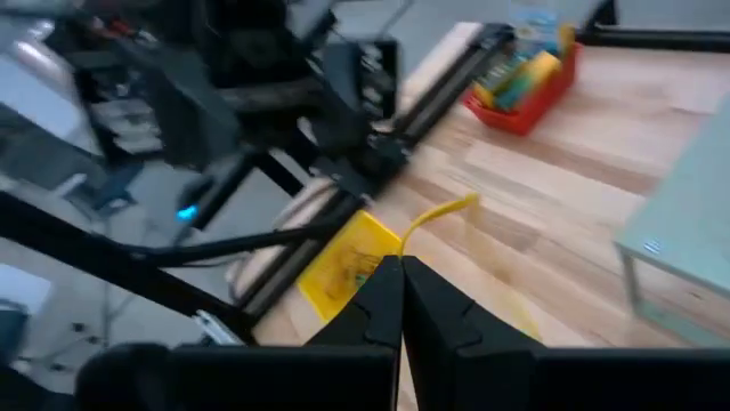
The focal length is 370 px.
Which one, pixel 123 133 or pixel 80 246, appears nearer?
pixel 123 133

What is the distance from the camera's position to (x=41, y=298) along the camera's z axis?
121.41 inches

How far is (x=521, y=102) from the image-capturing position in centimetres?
52.0

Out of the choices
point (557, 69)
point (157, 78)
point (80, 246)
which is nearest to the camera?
point (157, 78)

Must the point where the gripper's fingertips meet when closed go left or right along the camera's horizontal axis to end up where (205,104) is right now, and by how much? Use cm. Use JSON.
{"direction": "left", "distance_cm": 8.4}

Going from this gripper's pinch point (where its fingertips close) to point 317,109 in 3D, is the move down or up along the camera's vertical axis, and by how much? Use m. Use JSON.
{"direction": "up", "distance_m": 0.082}

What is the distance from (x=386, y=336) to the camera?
0.06 metres

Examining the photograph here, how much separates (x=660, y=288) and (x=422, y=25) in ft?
9.52

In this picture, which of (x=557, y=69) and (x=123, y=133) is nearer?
(x=123, y=133)

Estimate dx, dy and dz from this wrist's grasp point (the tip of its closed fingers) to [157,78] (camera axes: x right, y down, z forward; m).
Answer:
(-0.111, -0.081, 0.069)

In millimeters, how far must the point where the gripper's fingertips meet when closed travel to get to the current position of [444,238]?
443

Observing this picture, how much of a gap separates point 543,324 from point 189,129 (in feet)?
1.29

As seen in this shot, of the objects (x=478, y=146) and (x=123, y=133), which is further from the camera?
(x=478, y=146)

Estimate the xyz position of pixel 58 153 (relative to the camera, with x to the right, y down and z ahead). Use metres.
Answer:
(-2.219, -0.393, 2.653)

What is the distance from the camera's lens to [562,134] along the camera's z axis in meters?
0.53

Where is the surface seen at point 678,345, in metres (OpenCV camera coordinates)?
(0.284, 0.125, 0.333)

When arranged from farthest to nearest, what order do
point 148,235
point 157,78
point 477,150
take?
point 148,235
point 477,150
point 157,78

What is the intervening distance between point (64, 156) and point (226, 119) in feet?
10.87

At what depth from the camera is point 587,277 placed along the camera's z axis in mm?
405

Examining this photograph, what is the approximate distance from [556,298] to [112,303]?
11.762ft

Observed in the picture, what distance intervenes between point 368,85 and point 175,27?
4.95 inches

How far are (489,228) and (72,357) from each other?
3.51 meters

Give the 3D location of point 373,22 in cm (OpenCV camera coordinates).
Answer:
(7.5, -168.7, 335.5)

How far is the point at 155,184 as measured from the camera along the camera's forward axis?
3.769 ft

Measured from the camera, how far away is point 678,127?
44.3cm

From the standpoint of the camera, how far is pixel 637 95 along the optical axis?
0.50 metres

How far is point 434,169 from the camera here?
0.63 metres
